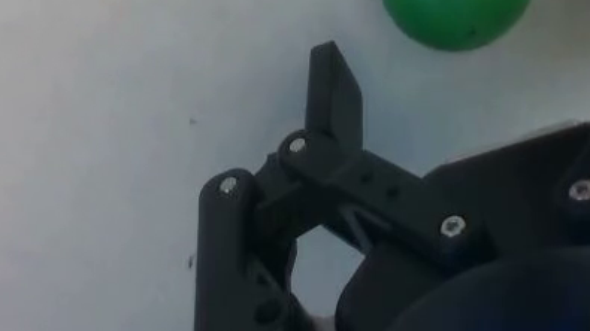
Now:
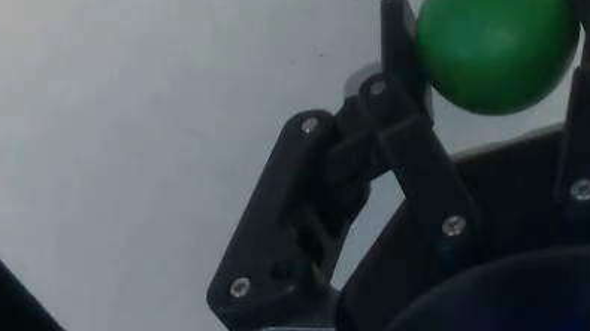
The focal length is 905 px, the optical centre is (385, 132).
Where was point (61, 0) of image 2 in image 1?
out of view
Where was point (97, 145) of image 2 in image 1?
out of view
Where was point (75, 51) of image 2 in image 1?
out of view
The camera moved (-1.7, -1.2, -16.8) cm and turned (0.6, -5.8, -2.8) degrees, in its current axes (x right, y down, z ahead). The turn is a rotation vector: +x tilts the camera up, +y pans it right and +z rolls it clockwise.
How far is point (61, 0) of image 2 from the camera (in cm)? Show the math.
Same point in image 1: out of view, so can't triangulate
Depth ≈ 45.3 cm
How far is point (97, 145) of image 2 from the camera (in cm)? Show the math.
Same point in image 1: out of view, so can't triangulate
Depth ≈ 51.4 cm
